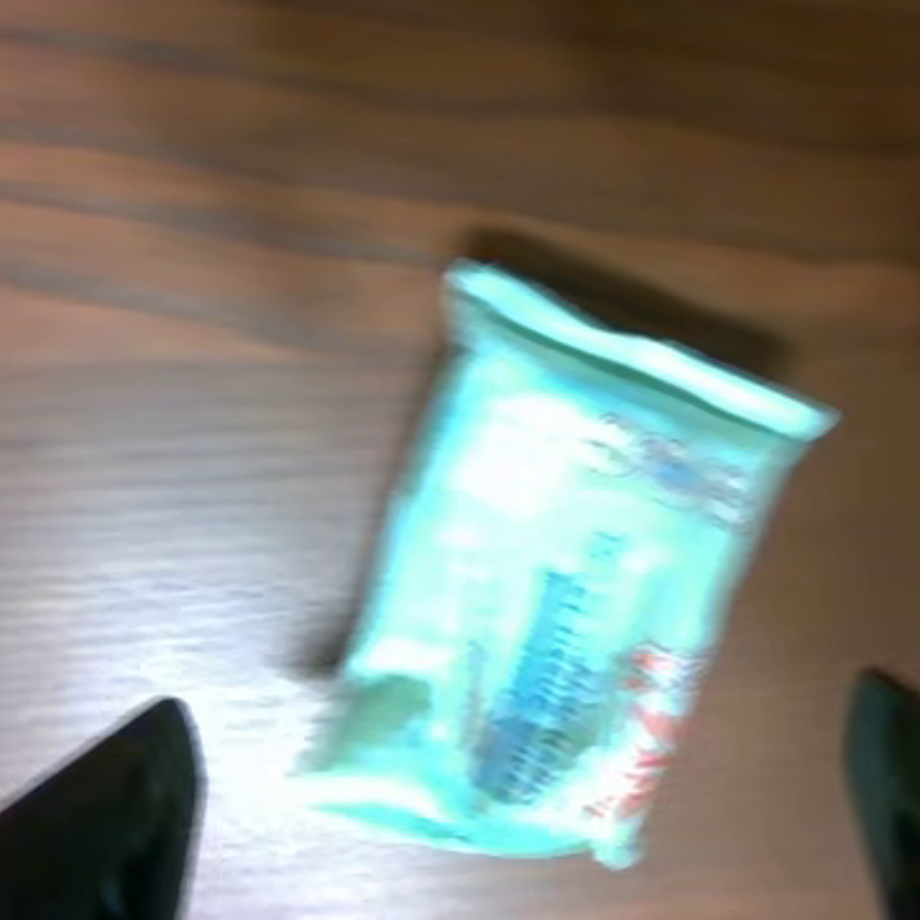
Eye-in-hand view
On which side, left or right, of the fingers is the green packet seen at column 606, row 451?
Right.
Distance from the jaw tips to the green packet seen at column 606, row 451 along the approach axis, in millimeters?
The green packet seen at column 606, row 451 is 86 mm ahead.
